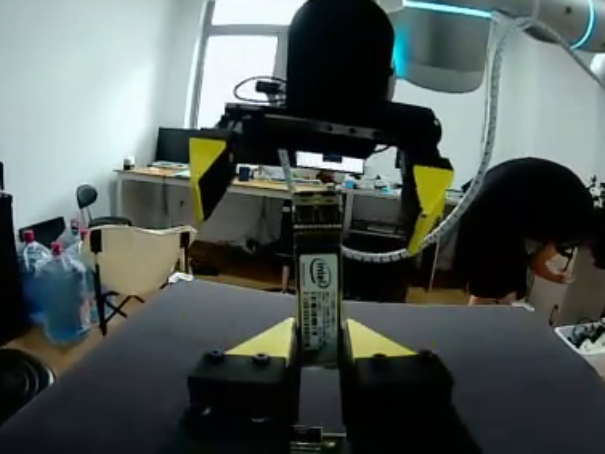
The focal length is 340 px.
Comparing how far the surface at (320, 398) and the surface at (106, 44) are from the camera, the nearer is the surface at (320, 398).
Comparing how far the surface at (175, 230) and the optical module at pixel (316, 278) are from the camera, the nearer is the optical module at pixel (316, 278).
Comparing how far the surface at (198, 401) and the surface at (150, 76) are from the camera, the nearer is the surface at (198, 401).
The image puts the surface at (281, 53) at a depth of 2.82 m.
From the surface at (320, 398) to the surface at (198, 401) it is 0.29 m.
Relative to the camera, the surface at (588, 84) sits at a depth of 2.12 m.
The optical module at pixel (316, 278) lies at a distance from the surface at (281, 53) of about 3.15 m.
